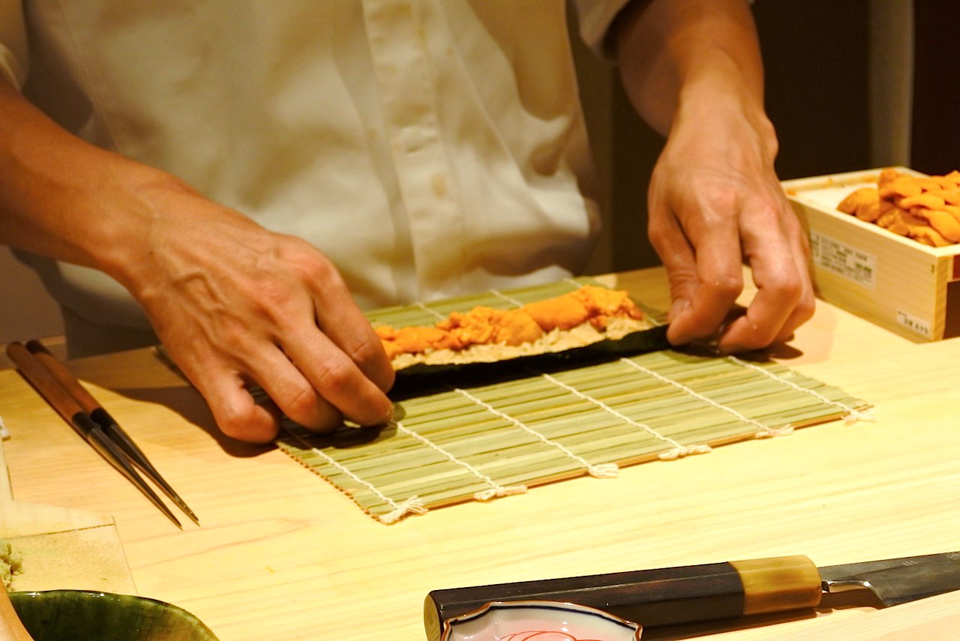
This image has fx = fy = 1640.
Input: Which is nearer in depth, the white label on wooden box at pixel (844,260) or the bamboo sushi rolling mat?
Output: the bamboo sushi rolling mat
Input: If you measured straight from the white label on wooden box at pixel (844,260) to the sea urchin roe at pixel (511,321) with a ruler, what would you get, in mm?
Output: 196 mm
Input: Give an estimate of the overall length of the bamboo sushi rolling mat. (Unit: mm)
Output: 263 mm
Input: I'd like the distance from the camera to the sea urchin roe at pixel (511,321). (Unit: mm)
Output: 813 mm
